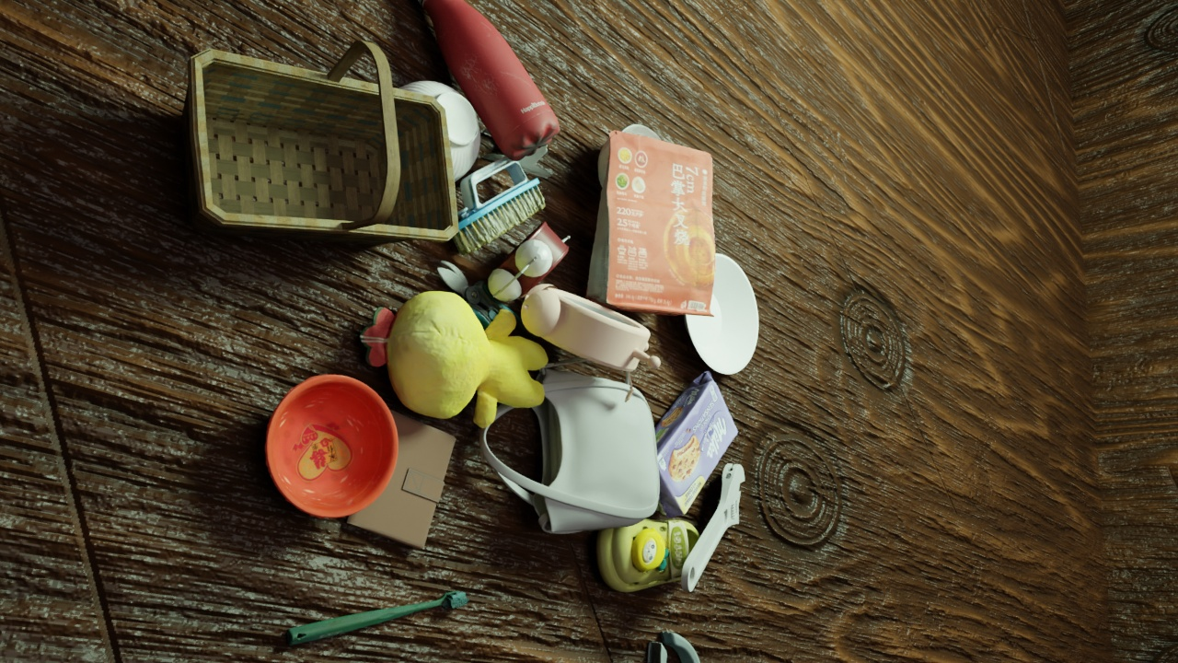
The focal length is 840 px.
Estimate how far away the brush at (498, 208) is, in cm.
95.7
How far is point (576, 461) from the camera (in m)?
0.93
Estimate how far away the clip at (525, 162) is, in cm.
102.1
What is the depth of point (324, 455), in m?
0.76
